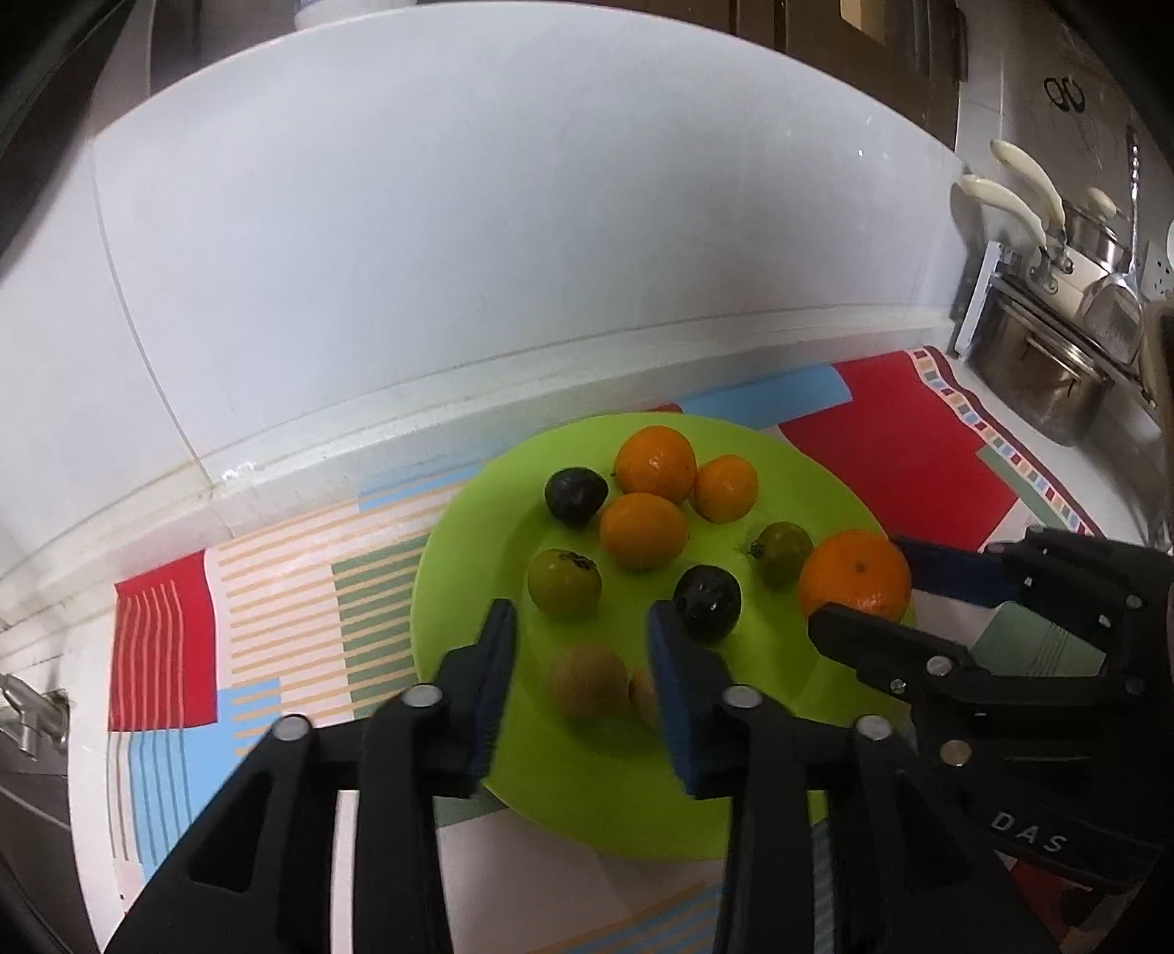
How broad is the brown-green fruit at (564, 584)?
Answer: 0.029 m.
Is the orange at (858, 571) or the brown-green fruit at (564, 584) the nearer one?
Answer: The orange.
Depth estimate for the green plate at (601, 783), please.
Answer: 0.126 m.
